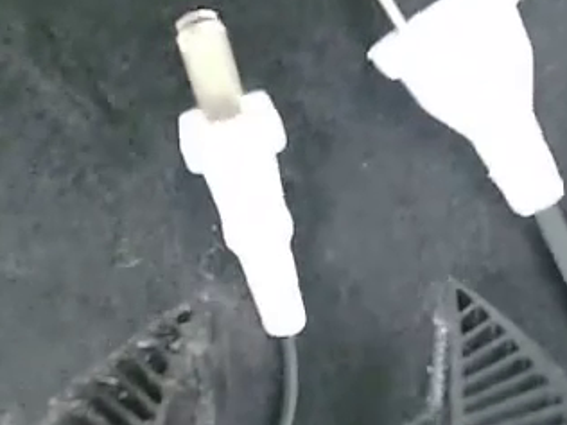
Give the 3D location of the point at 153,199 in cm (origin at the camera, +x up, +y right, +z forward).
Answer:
(0.2, -2.2, 13.7)

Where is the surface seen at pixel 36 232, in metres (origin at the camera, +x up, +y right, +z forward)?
(-0.003, -0.041, 0.137)

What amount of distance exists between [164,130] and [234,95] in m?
0.015

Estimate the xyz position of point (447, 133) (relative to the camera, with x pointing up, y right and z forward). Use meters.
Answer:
(0.013, 0.028, 0.136)

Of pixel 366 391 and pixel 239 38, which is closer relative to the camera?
pixel 239 38

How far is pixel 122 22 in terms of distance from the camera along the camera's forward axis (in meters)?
0.127

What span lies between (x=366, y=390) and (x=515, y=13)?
0.072 metres

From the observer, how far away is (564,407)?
0.098 metres

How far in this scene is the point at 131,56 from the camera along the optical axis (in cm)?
12.9

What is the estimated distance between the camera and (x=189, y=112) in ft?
0.428

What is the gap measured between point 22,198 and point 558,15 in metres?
0.093

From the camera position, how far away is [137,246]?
13.9 centimetres

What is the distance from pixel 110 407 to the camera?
104 millimetres

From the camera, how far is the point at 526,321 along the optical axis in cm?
14.8

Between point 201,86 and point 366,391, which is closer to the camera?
point 201,86

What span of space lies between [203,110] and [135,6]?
0.019 metres

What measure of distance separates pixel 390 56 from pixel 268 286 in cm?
4.3

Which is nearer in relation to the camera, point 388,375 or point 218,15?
point 218,15

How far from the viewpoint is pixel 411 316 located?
14.6 cm

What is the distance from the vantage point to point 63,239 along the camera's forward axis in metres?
0.138
